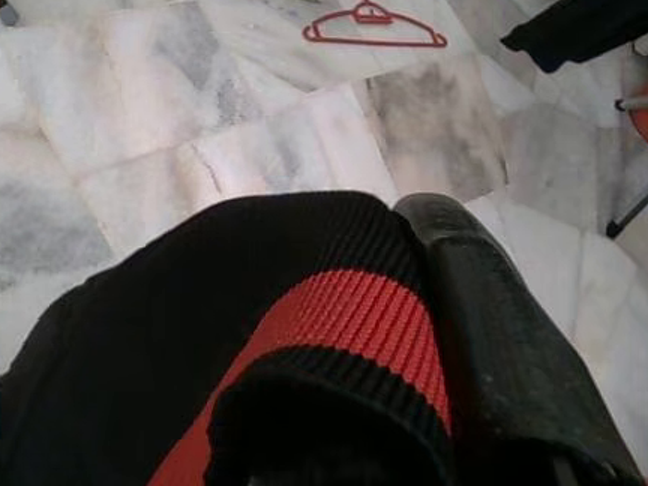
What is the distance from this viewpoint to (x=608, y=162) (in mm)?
1420

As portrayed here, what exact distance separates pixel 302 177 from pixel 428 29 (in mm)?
539

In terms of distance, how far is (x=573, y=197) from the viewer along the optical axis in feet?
4.32

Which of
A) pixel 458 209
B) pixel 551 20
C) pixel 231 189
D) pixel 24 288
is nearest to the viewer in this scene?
pixel 458 209

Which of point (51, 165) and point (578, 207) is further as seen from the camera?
point (578, 207)

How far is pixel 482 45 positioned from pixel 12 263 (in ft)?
3.59

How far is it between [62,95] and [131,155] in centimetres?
13.8

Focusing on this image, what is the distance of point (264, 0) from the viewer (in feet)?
3.75

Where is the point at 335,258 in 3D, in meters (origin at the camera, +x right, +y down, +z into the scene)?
(0.001, 0.002, 0.067)

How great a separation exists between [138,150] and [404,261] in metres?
0.90

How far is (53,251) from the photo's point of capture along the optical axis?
2.629 feet

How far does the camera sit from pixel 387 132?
3.776 feet

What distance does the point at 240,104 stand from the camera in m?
1.02

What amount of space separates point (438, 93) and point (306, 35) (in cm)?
30.4

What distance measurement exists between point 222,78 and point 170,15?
14.8cm

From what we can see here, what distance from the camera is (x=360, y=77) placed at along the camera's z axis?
1177 mm

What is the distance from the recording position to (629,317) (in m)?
1.25

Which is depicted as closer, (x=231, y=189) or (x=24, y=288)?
(x=24, y=288)

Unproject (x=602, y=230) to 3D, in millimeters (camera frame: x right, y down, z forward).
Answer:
(592, -29, 1315)

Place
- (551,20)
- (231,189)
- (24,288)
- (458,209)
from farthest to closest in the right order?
1. (551,20)
2. (231,189)
3. (24,288)
4. (458,209)

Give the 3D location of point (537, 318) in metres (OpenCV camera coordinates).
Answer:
(0.023, 0.008, 0.068)

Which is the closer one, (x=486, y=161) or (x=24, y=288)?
(x=24, y=288)

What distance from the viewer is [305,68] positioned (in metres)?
1.12
